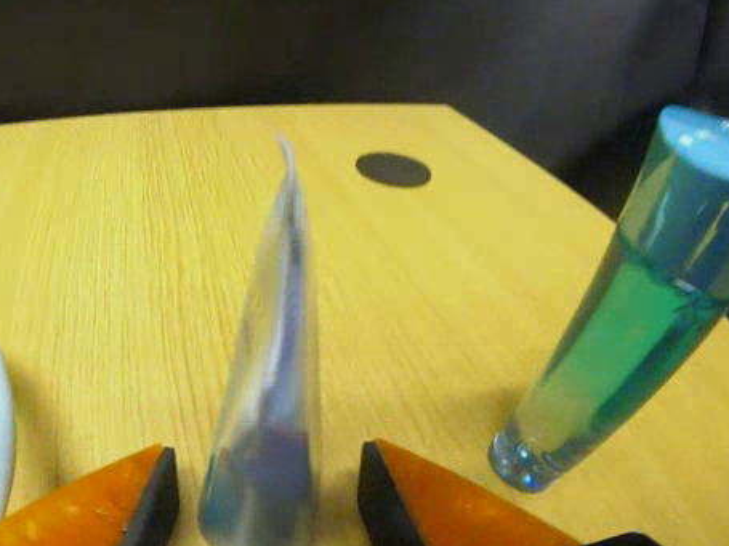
depth reading for the wooden table at (124, 231): 0.249 metres
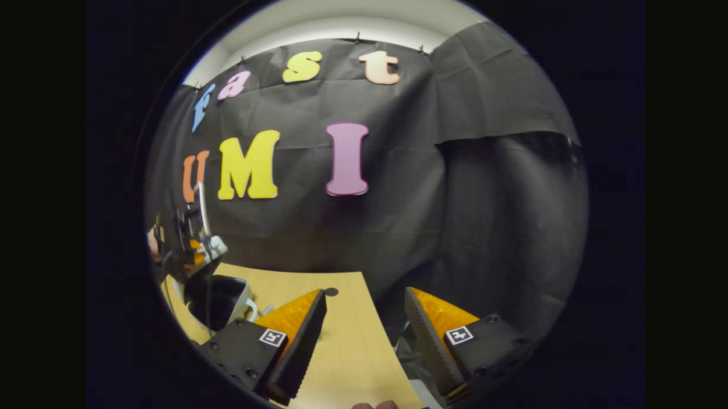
depth reading for the point at (276, 153): 0.704 metres
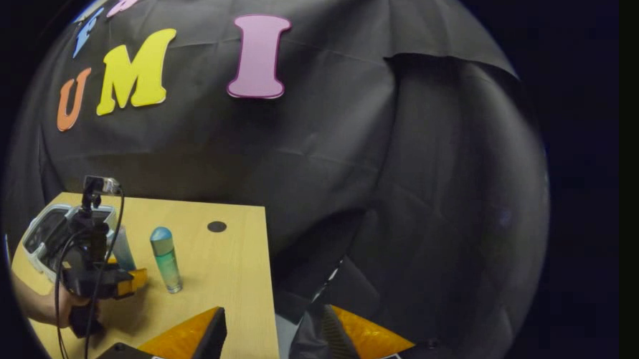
depth reading for the point at (353, 342): 0.084 metres
